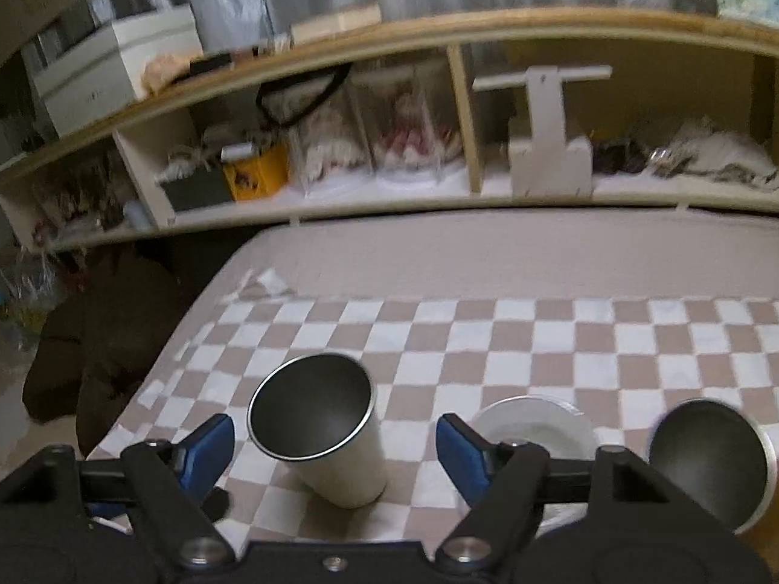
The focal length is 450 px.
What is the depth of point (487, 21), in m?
0.49
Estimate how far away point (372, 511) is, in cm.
30.6
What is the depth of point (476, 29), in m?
0.51
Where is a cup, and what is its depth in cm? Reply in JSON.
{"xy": [314, 409], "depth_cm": 30.6}
